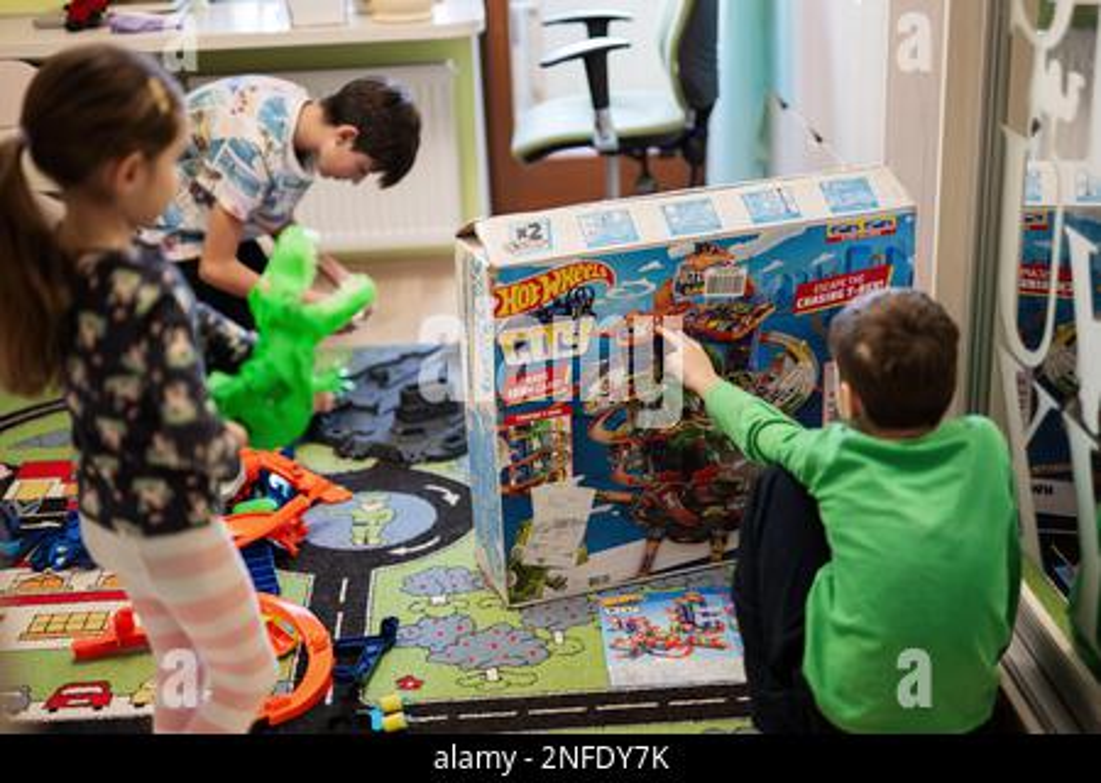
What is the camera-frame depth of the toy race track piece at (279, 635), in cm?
222.1
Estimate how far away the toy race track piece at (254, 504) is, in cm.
256.8
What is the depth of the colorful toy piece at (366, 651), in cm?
220.1
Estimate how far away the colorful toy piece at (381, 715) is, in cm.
204.1
